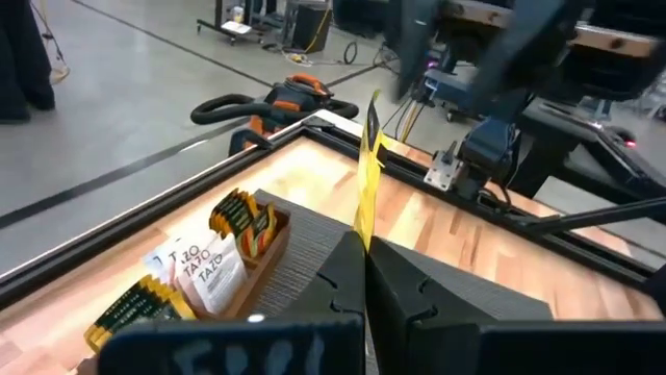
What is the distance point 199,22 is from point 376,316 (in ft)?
17.17

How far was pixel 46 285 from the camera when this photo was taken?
341 mm

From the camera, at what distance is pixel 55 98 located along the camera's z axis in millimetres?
2281

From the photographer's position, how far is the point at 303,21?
14.058ft

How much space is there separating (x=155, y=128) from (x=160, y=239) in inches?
85.06

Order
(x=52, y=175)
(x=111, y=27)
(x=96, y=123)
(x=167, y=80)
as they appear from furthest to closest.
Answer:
(x=111, y=27) → (x=167, y=80) → (x=96, y=123) → (x=52, y=175)

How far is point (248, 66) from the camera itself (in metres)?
3.70

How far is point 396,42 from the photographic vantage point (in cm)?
20.0

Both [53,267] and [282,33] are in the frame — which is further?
[282,33]

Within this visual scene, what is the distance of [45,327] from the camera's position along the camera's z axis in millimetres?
309

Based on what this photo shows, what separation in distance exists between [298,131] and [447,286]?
43.9cm

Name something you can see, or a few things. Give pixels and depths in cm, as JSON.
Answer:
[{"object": "wooden tray", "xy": [266, 260], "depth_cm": 37.7}]

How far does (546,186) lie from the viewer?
927 mm

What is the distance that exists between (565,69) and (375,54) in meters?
5.22

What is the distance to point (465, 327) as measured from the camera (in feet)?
0.14

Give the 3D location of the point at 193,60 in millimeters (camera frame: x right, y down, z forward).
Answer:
(-1463, -1328, 3428)

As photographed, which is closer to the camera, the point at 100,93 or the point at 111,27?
the point at 100,93

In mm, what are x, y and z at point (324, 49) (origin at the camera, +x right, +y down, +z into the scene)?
(-167, -1998, 4758)
